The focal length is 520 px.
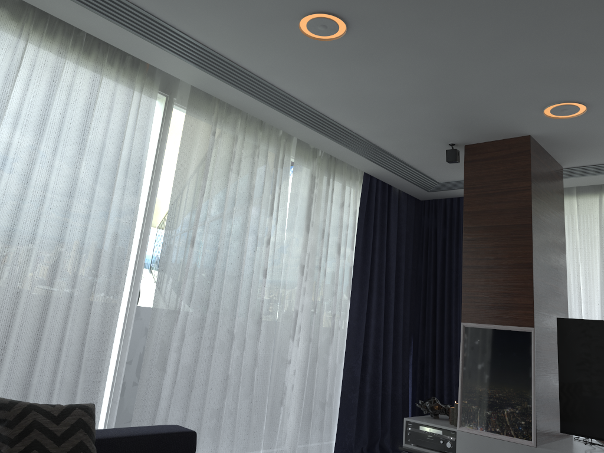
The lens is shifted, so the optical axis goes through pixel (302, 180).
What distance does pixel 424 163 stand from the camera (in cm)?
458

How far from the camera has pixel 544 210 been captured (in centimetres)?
381

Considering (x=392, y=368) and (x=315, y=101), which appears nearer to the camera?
(x=315, y=101)

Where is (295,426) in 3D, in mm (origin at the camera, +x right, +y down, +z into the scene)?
(-52, 1896, 4003)

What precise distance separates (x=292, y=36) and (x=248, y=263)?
177cm

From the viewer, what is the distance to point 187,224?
3.45 m

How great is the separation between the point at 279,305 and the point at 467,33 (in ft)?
7.95

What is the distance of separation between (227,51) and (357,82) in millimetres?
820

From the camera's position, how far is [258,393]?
3.78 m

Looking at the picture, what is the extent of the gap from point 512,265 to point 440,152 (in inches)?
44.0

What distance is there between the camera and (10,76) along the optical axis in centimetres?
272

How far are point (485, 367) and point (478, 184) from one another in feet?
4.24

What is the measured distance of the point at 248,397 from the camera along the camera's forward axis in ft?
12.1

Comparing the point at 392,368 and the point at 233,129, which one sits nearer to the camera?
the point at 233,129

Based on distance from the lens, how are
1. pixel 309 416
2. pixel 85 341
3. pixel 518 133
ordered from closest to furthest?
pixel 85 341 → pixel 518 133 → pixel 309 416

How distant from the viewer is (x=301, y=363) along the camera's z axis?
415cm

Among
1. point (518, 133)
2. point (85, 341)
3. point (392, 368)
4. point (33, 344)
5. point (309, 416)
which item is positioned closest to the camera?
point (33, 344)

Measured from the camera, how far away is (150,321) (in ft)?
10.4

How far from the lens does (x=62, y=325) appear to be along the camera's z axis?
111 inches

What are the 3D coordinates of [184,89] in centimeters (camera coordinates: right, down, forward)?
(-85, -66, 379)

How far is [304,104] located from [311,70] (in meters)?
0.50

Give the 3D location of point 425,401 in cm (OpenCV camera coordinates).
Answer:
(94, 168, 395)

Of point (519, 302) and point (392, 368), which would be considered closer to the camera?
point (519, 302)
